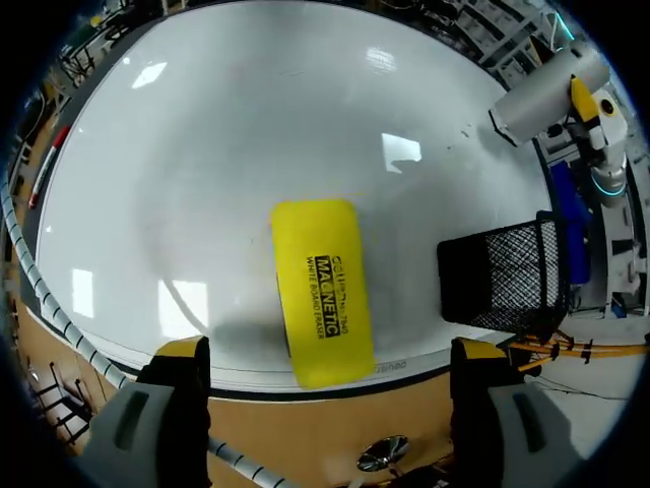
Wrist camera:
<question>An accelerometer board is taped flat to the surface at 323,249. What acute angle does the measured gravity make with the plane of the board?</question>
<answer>89 degrees</answer>
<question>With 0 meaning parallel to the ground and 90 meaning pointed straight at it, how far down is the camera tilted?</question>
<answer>76 degrees</answer>
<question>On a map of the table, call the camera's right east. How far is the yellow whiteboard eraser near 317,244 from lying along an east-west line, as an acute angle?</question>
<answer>82 degrees</answer>
